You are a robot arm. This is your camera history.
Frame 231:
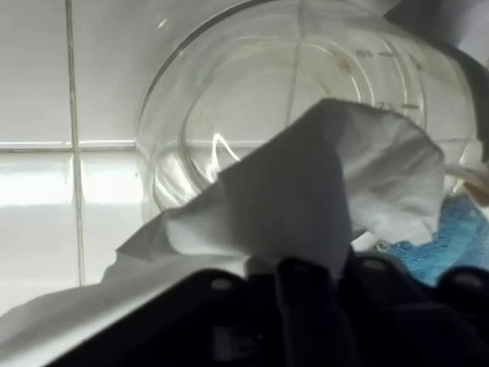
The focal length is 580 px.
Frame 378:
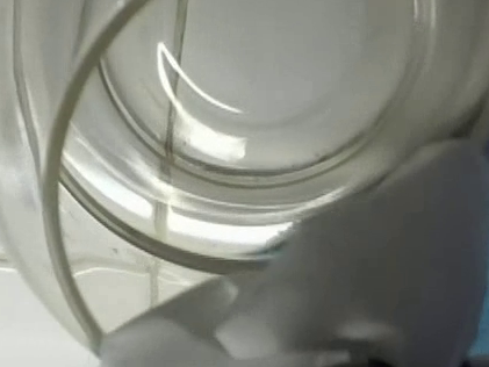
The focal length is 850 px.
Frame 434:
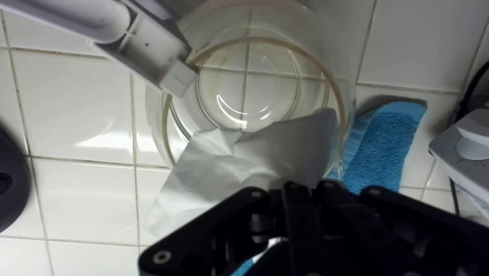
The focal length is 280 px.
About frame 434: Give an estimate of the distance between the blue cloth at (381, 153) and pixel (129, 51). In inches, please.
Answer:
10.7
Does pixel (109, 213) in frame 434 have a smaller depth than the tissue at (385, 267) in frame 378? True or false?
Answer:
False
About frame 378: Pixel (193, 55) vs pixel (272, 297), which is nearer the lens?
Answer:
pixel (272, 297)
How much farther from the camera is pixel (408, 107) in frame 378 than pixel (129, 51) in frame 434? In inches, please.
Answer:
5.9
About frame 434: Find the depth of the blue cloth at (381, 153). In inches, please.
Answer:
12.0
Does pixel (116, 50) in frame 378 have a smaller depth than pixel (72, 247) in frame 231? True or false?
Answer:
True
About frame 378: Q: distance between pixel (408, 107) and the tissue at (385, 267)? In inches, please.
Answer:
5.6
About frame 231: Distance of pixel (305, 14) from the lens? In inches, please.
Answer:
11.4
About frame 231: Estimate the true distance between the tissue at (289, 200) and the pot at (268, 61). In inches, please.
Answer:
6.4
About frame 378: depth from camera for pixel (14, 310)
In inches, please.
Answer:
12.1
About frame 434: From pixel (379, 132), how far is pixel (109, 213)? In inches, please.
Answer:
12.7
